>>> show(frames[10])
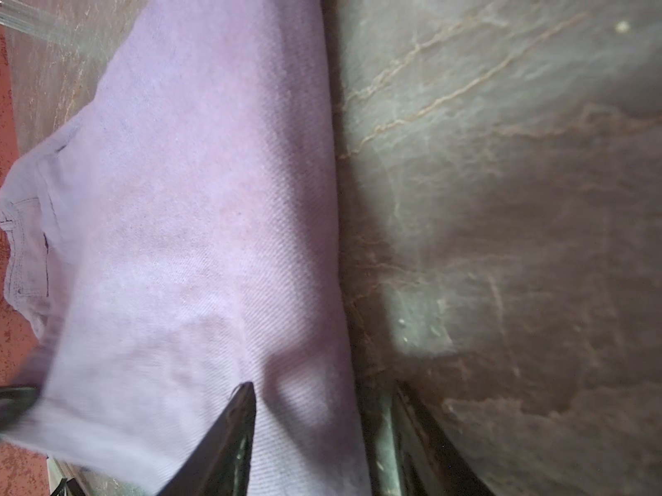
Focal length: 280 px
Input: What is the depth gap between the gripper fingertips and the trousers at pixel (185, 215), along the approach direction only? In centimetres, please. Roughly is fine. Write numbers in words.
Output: five centimetres
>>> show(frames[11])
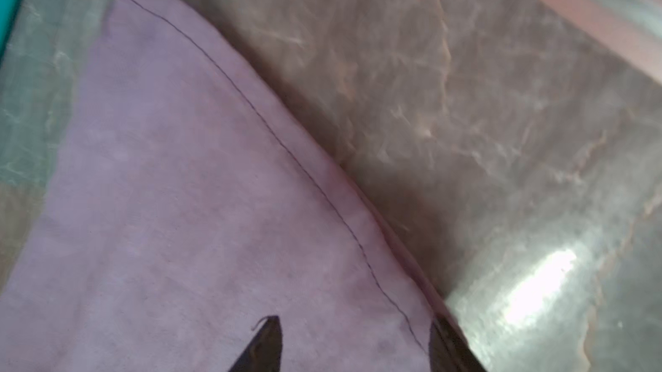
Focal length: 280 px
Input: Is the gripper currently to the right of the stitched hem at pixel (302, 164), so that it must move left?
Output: yep
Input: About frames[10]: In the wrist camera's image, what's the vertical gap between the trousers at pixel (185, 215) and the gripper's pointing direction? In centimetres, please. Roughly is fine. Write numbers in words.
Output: four centimetres up
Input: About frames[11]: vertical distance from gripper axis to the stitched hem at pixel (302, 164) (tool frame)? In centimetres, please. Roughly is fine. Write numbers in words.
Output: three centimetres up
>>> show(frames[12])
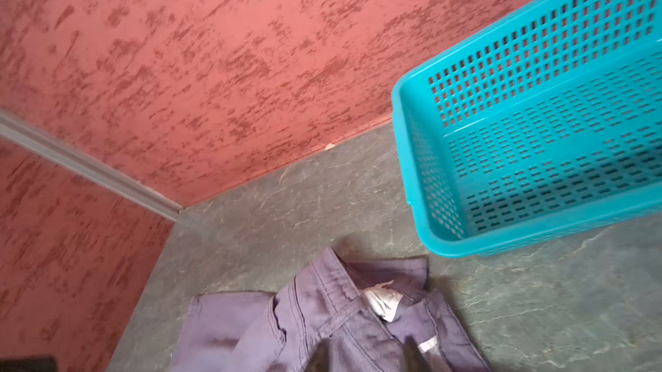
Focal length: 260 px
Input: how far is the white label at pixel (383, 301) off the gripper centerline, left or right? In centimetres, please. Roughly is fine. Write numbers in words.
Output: two centimetres right
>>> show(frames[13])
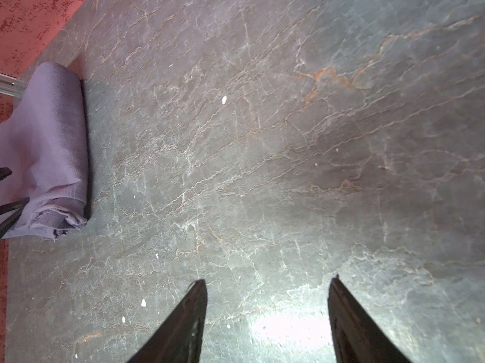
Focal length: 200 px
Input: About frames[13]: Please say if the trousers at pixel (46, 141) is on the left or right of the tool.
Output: left
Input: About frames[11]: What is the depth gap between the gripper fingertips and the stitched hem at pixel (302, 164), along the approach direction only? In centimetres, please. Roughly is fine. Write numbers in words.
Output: six centimetres
